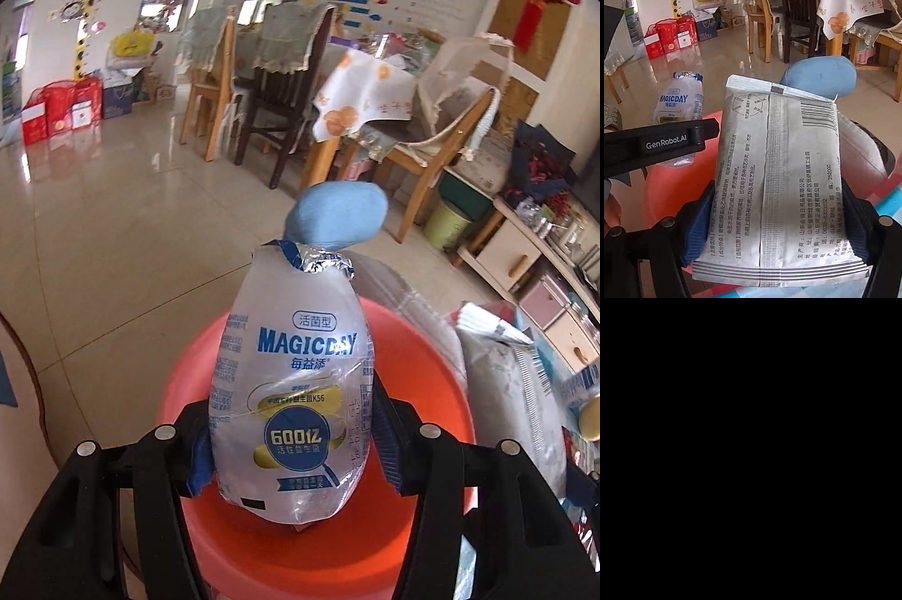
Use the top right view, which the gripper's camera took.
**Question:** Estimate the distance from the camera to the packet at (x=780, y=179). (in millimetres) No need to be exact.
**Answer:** about 103 mm

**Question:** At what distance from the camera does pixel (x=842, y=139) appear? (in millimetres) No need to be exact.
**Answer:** about 283 mm

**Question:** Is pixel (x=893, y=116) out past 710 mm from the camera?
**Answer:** yes

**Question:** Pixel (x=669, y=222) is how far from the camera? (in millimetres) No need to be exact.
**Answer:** about 76 mm

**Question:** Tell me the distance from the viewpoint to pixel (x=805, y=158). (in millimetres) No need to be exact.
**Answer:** about 109 mm

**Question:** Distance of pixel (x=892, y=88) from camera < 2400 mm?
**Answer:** yes

